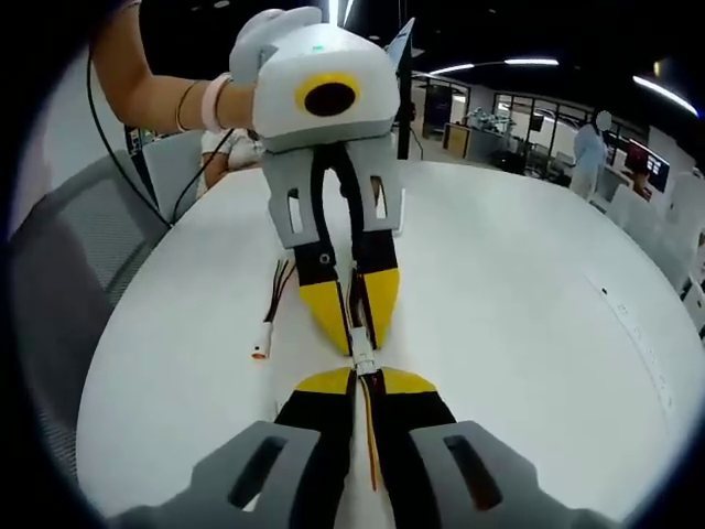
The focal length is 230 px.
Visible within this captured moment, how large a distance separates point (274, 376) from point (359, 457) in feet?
0.226

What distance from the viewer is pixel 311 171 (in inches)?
5.01

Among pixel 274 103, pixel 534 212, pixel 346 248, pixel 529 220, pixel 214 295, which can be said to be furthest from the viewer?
pixel 534 212

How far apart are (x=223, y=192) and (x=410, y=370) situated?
1.414 ft

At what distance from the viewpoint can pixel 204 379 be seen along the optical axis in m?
0.112

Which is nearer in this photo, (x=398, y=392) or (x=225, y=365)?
(x=398, y=392)

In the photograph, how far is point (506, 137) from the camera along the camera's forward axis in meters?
3.618

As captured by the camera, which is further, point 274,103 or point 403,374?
point 403,374

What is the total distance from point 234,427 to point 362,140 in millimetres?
182

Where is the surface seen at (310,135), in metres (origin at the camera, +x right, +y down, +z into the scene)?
(-0.026, -0.068, 0.106)

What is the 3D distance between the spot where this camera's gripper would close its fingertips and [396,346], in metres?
0.019

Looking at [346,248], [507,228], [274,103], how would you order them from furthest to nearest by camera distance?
[507,228], [346,248], [274,103]

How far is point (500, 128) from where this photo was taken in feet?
12.262

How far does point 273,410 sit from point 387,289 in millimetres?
97

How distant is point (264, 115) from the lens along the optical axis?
86mm

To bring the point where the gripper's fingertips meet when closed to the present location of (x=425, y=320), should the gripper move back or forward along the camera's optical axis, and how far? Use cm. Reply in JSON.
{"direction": "forward", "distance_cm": 3.1}

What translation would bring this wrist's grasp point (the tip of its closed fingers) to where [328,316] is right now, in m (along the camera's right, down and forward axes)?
(-0.029, -0.026, 0.001)

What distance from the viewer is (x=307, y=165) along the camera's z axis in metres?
0.126

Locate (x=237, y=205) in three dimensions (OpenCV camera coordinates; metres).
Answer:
(-0.190, -0.092, 0.317)

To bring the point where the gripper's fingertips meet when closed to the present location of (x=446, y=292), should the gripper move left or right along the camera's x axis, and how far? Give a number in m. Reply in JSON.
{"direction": "right", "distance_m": 0.061}

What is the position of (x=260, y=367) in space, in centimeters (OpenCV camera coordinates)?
(-6.2, 6.5, 12.6)

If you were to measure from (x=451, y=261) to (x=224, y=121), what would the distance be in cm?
25.1

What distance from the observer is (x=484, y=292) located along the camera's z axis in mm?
180

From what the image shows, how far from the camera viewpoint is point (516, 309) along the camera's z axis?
0.164 m

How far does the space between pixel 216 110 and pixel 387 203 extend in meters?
0.175

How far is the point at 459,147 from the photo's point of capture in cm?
387.1
